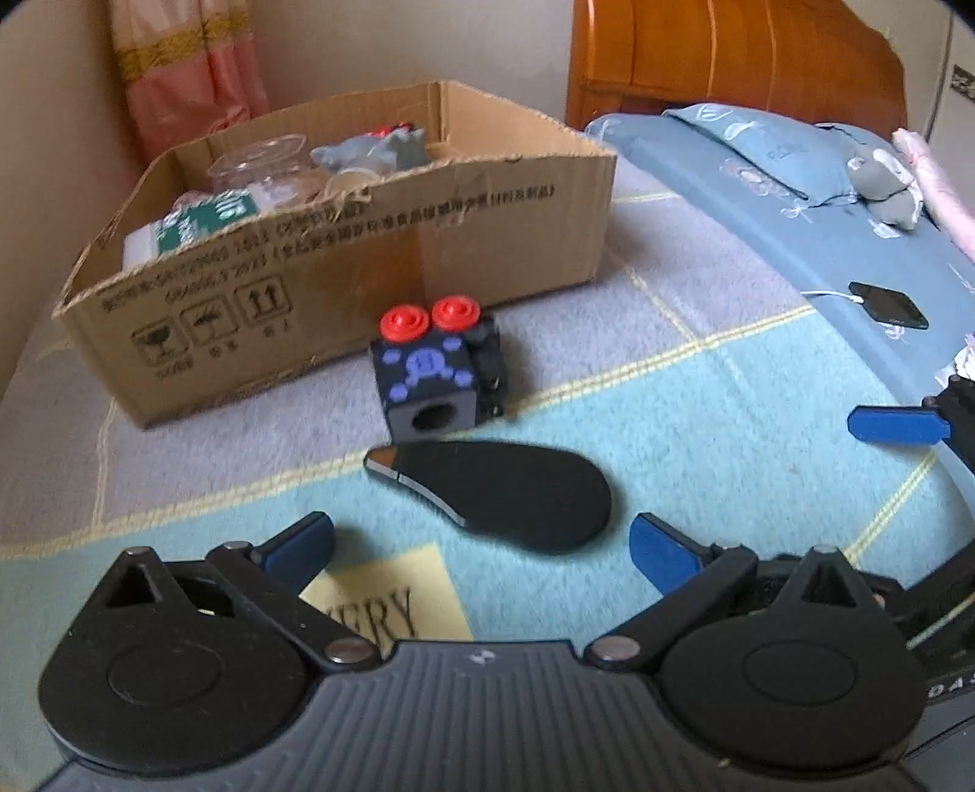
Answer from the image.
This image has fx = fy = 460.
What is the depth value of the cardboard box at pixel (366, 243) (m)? 0.162
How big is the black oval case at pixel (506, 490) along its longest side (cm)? 8.4
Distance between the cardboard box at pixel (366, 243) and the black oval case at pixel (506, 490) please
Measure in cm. 10.5
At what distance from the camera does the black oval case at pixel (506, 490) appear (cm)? 14.8
